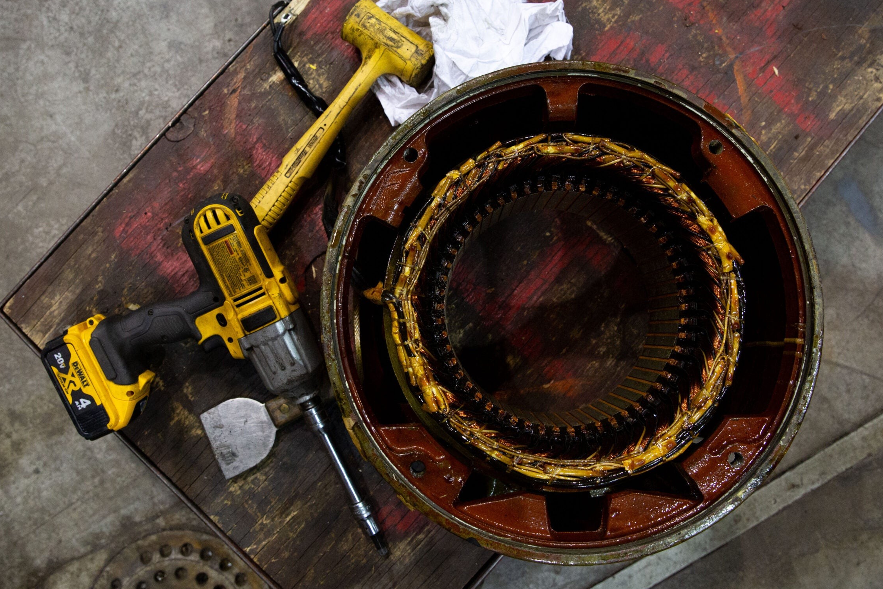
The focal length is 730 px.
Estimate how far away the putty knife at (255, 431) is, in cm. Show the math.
Opposite edges: (212, 450), (298, 407)
Actual size parallel to the image plane: about 9.8 cm
Apparent size = sqrt((298 - 212)^2 + (450 - 407)^2) = 96 px
Distance = focal length * actual size / apparent size = 730 * 9.8 / 96 = 74.5 cm
